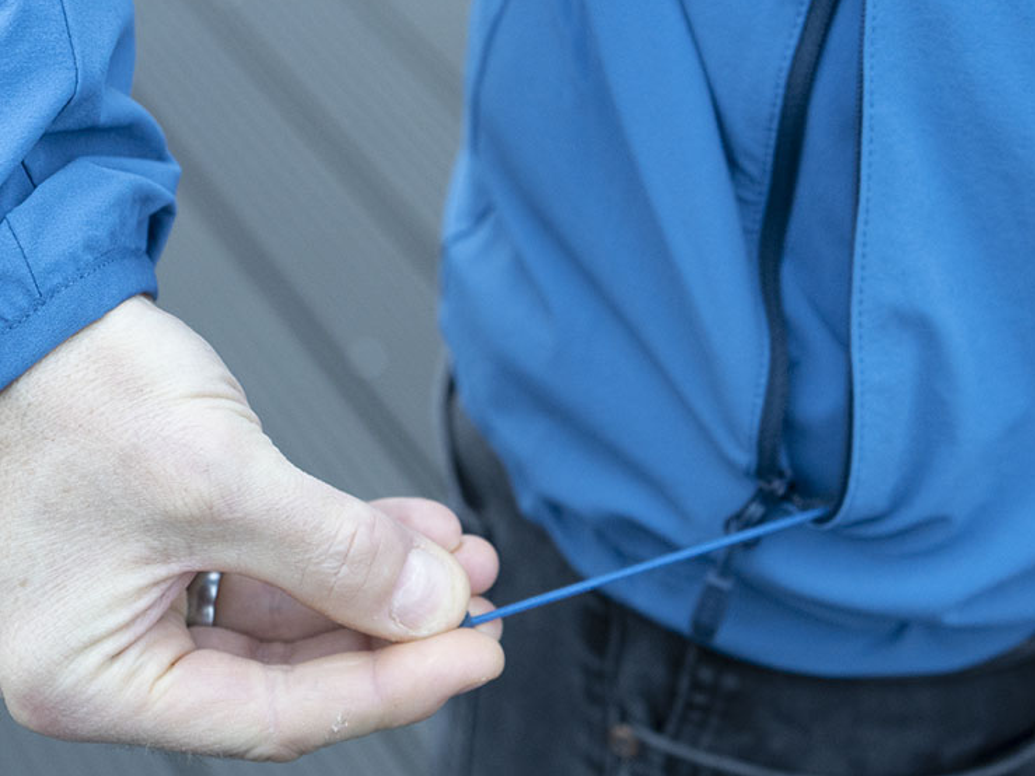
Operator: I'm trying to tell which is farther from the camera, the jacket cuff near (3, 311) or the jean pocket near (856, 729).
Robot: The jean pocket.
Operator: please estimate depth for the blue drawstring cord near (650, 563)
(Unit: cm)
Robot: 46.5 centimetres.
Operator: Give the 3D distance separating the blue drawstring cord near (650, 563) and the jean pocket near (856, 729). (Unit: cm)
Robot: 9.2 centimetres.
